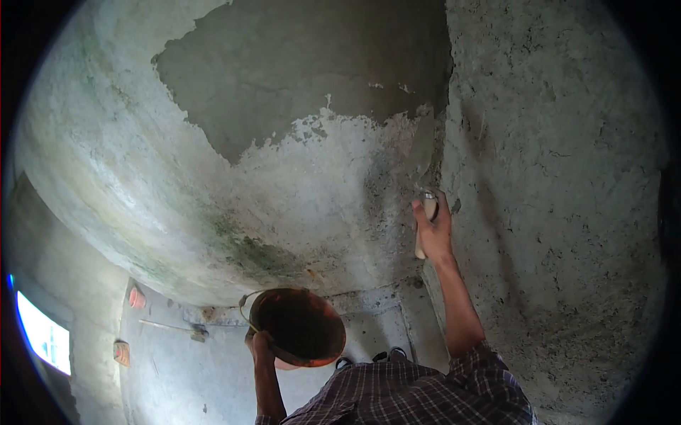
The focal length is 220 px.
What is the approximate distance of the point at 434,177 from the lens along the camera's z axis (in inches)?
25.18

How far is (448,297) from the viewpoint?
351mm

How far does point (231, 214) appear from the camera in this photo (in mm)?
665

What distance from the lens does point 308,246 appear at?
85.6 centimetres

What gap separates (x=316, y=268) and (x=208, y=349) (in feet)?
4.446

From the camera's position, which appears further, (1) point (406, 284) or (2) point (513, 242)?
(1) point (406, 284)

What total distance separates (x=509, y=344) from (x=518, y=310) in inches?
5.47

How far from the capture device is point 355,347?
3.950 feet

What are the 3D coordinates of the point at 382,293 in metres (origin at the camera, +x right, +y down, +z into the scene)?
(0.268, 0.484, 1.303)

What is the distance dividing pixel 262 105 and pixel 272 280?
926 mm

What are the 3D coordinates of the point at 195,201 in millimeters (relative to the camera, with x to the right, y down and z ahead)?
(-472, -51, 595)

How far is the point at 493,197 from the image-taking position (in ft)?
1.249

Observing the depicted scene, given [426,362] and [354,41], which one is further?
[426,362]

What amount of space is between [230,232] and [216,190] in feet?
0.685

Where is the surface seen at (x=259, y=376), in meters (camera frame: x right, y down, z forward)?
(-0.183, 0.364, 0.373)

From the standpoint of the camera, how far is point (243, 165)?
52.6 cm

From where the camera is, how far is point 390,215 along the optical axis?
2.528 ft

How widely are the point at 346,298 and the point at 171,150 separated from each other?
1.254m

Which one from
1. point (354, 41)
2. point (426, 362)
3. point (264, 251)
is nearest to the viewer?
point (354, 41)

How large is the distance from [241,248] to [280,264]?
0.697 feet

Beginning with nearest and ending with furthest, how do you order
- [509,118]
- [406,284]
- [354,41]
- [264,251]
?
1. [509,118]
2. [354,41]
3. [264,251]
4. [406,284]

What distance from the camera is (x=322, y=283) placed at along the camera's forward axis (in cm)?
120.1

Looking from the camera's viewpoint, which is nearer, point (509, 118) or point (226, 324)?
point (509, 118)
